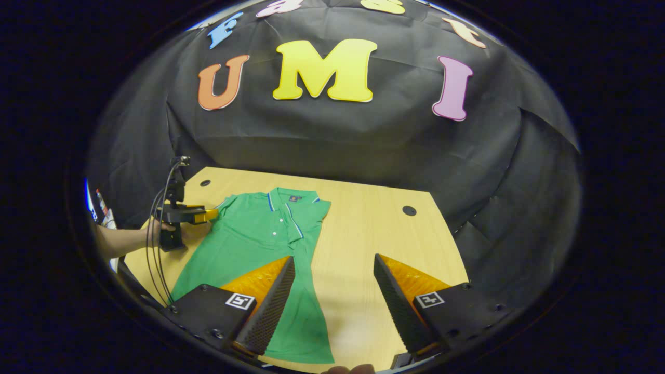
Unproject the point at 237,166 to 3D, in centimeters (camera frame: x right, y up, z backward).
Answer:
(-45.5, 13.5, -70.1)

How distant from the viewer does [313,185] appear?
644mm

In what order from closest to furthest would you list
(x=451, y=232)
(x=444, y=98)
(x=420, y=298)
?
(x=420, y=298) < (x=444, y=98) < (x=451, y=232)

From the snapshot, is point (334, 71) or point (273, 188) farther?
point (273, 188)

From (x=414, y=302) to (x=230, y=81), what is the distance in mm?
841

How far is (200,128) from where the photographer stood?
0.56 m

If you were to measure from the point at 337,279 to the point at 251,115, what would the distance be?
2.266 ft

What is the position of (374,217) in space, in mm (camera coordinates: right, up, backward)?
(133, -93, -509)

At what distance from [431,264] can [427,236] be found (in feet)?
0.37

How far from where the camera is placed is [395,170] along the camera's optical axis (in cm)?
63.3

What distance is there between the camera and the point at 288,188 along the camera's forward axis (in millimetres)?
619

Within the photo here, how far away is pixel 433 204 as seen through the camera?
57.9cm

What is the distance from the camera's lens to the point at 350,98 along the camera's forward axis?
486 millimetres

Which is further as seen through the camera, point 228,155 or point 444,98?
point 228,155

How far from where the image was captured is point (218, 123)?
557 mm

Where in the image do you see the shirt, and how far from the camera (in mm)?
[244,244], 374 mm

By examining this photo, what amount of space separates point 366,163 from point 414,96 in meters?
0.35

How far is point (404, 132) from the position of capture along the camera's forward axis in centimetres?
52.9
